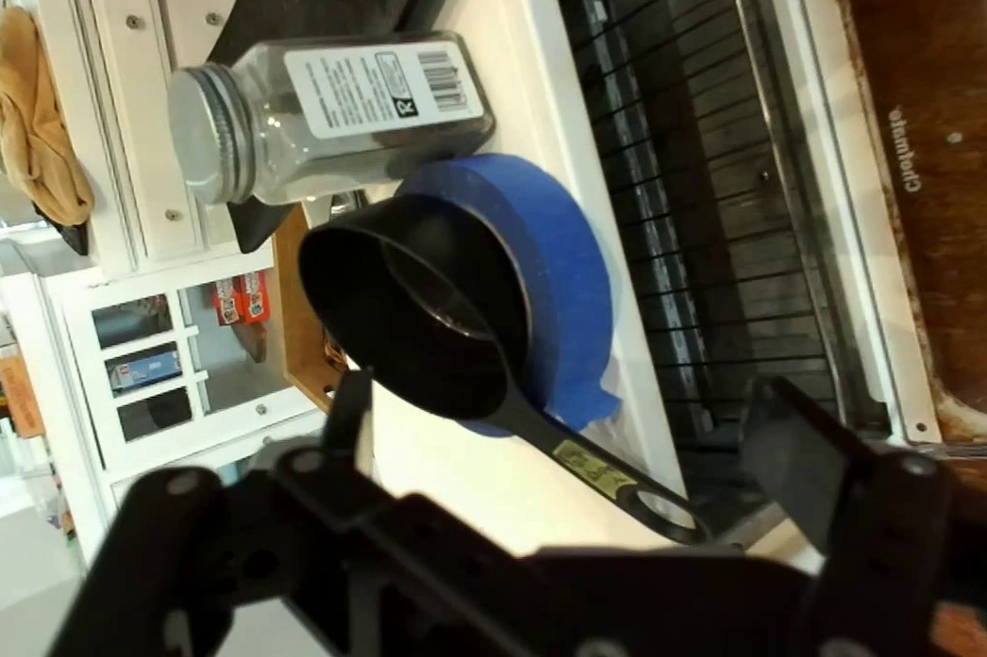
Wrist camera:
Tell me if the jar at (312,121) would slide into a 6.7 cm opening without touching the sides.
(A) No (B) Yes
B
